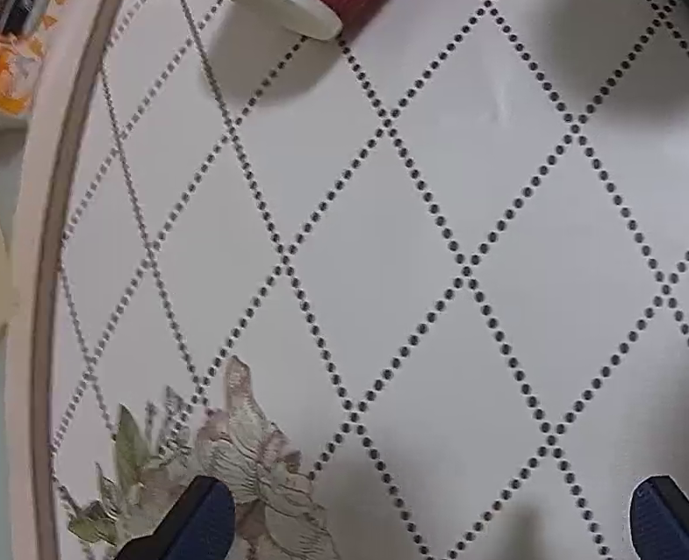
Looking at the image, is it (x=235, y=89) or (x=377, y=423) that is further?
(x=235, y=89)

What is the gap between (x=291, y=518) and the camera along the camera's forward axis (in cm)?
19.0

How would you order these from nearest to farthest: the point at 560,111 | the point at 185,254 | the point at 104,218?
the point at 560,111 < the point at 185,254 < the point at 104,218

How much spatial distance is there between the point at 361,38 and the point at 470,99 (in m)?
0.054

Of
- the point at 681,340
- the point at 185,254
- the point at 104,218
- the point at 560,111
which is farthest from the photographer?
the point at 104,218

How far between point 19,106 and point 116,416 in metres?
0.183

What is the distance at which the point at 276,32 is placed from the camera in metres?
0.219

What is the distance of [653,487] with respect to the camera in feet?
0.299

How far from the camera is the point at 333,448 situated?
187 millimetres

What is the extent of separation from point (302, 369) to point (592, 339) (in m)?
0.103

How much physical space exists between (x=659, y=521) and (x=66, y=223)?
0.277m

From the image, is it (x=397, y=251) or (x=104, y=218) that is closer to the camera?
(x=397, y=251)

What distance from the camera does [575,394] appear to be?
0.527ft

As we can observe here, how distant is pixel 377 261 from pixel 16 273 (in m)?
0.212

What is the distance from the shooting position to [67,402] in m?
0.240

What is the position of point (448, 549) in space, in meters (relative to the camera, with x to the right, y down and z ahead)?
(0.034, 0.094, 0.168)

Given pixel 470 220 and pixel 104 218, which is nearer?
pixel 470 220

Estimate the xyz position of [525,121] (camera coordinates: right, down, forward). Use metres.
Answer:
(0.062, -0.057, 0.177)

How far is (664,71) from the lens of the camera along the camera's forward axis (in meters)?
0.160

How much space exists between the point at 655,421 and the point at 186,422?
7.02 inches

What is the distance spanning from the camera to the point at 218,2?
23.5 cm

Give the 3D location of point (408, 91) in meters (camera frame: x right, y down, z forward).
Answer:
(0.022, -0.071, 0.194)

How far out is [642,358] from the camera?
154mm
